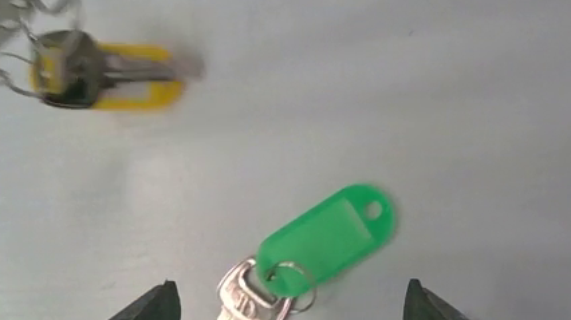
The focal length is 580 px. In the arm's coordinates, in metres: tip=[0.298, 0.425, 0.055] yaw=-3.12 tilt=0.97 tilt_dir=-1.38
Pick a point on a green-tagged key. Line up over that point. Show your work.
Green-tagged key: pixel (343, 230)
Where the gripper would land: (318, 290)
Error right in the picture ≈ 0.008 m
Error up in the picture ≈ 0.019 m
Picture right, in the arm's axes = (cos(yaw), sin(yaw)) = (cos(-3.12), sin(-3.12)) = (-1.000, -0.022)
Picture up, in the arm's axes = (-sin(yaw), cos(yaw)) = (0.022, -1.000)
Move = error right × picture right + error up × picture up = 0.008 × (-1.000, -0.022) + 0.019 × (0.022, -1.000) = (-0.008, -0.019) m
Goal = tip + move = (0.298, 0.425) + (-0.008, -0.019) = (0.290, 0.406) m
Distance to move = √((-0.008)² + (-0.019)²) = 0.021 m
Lined up before moving (within 0.02 m)? 0.021 ≥ 0.02, so no
